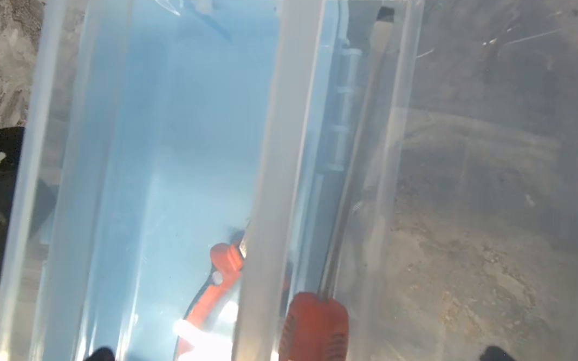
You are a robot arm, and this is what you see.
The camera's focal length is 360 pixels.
1. Could you estimate how far the surface at (409, 299) is from the camera? Say it as you would aloud.
twenty-one centimetres
2. How far is the surface at (552, 0) from where the picture was taken? Say it as you would aloud.
nineteen centimetres
3. The surface at (520, 36) from the surface at (419, 244), distance? Say it as you would aloud.
twelve centimetres
4. Give the depth of the surface at (398, 277) relative to the camera. Say it as you would aloud.
twenty-one centimetres
5. At what distance from the camera does the surface at (520, 36) appear? Say it as you would aloud.
nineteen centimetres
6. Distance of the surface at (474, 291) from camera < 10 centimetres? Answer yes or no.
no
7. The surface at (419, 244) — depth? Say it as you would aloud.
twenty-one centimetres
8. I'm wondering how far the surface at (552, 0) is from the surface at (409, 299). Say it as you would aloud.
seventeen centimetres
